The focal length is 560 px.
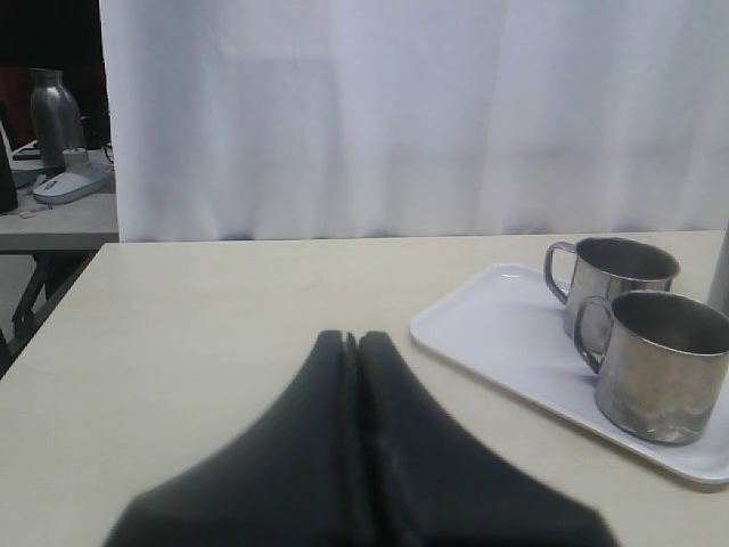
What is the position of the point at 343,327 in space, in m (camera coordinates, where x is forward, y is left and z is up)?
(0.541, 0.018, -0.077)

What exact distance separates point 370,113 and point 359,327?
25.8cm

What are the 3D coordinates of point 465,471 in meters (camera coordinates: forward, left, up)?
(0.067, -0.012, -0.026)

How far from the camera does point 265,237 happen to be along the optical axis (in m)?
0.721

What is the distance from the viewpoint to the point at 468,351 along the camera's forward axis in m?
0.503

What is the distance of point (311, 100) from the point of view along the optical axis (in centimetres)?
64.0

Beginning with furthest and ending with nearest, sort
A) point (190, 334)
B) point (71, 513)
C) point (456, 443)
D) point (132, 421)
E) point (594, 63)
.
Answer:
point (594, 63) → point (190, 334) → point (132, 421) → point (71, 513) → point (456, 443)

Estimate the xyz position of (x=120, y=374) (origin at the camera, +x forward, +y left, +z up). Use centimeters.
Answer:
(47.7, 20.4, -10.7)

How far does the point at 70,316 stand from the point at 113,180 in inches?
17.42

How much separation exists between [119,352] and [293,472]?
492 millimetres

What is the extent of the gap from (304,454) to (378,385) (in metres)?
0.024

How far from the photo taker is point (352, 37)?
61.0cm

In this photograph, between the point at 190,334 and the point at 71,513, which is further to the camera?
the point at 190,334

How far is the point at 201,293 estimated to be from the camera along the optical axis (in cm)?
60.0

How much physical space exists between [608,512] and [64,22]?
2.789 ft

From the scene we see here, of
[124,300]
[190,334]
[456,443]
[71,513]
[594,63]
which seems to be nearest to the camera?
[456,443]

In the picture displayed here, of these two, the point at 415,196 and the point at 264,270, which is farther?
the point at 415,196

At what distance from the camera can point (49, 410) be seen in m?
0.435

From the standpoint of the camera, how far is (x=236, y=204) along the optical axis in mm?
697

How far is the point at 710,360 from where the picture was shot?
14.62 inches

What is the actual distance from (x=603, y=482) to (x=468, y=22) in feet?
1.530

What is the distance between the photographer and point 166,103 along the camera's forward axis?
0.632 m

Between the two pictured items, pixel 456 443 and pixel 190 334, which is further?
pixel 190 334
